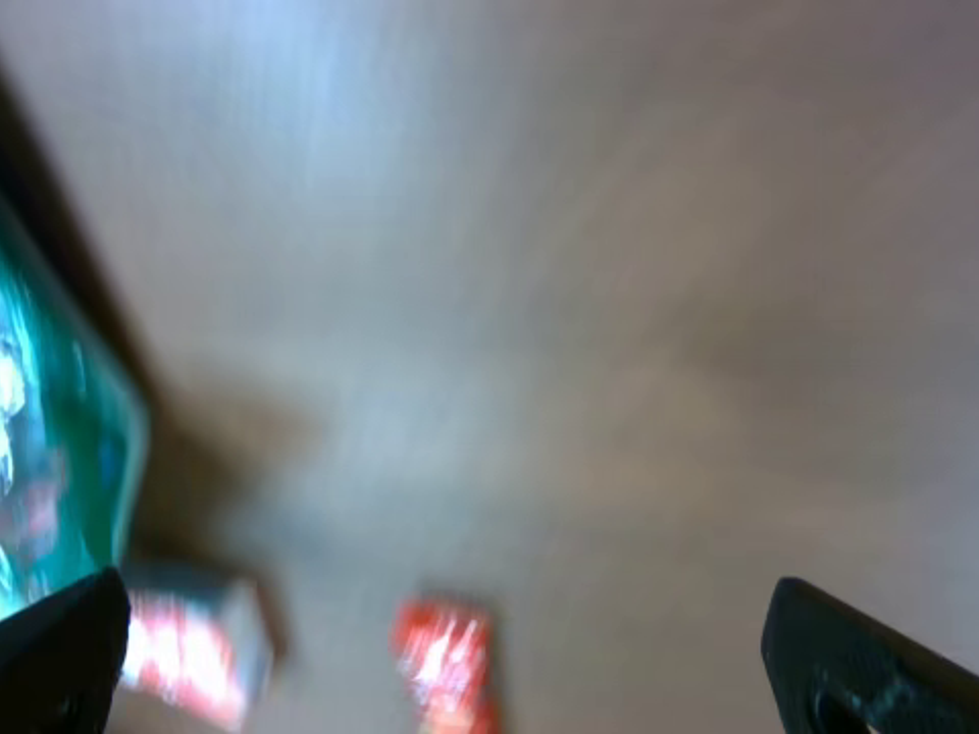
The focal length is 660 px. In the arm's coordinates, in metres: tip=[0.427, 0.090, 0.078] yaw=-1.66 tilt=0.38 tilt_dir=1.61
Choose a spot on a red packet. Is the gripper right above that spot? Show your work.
Red packet: at (441, 631)
Spot straight below the gripper: (579, 346)
Gap right in the image ≈ -0.037 m
Gap up in the image ≈ -0.116 m
Image right, in the arm's axes = (cos(yaw), sin(yaw)) = (cos(-1.66), sin(-1.66)) = (-0.089, -0.996)
Image up, in the arm's axes = (-sin(yaw), cos(yaw)) = (0.996, -0.089)
Move = gap right × image right + gap up × image up = -0.037 × (-0.089, -0.996) + (-0.116) × (0.996, -0.089) = (-0.112, 0.047) m
Goal = tip + move = (0.427, 0.090) + (-0.112, 0.047) = (0.315, 0.137) m
Length of the move = √((-0.112)² + 0.047²) = 0.121 m
Lined up (within 0.02 m)? 0.121 ≥ 0.02, so no
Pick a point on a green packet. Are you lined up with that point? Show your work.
Green packet: at (15, 390)
Spot straight below the gripper: (579, 346)
Gap right in the image ≈ -0.203 m
Gap up in the image ≈ -0.046 m
Image right, in the arm's axes = (cos(yaw), sin(yaw)) = (cos(-1.66), sin(-1.66)) = (-0.089, -0.996)
Image up, in the arm's axes = (-sin(yaw), cos(yaw)) = (0.996, -0.089)
Move = gap right × image right + gap up × image up = -0.203 × (-0.089, -0.996) + (-0.046) × (0.996, -0.089) = (-0.028, 0.206) m
Goal = tip + move = (0.427, 0.090) + (-0.028, 0.206) = (0.399, 0.296) m
Length of the move = √((-0.028)² + 0.206²) = 0.208 m
Lined up (within 0.02 m)? 0.208 ≥ 0.02, so no
